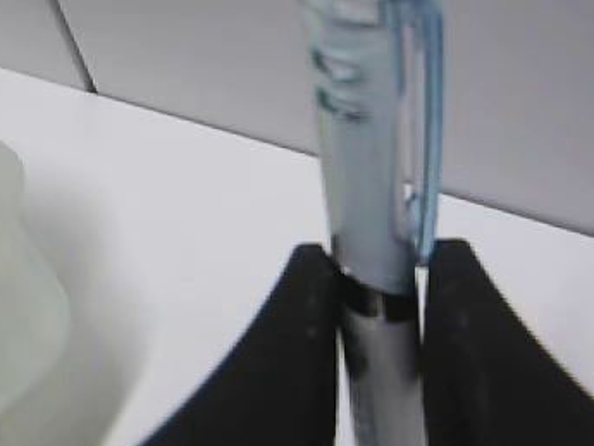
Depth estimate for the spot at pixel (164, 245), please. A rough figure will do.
0.36 meters

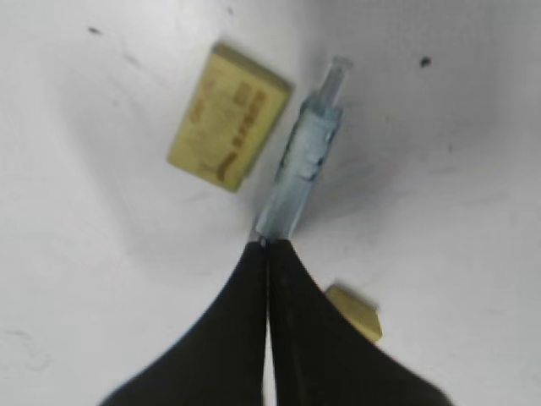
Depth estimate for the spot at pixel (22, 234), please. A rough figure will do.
0.14 meters

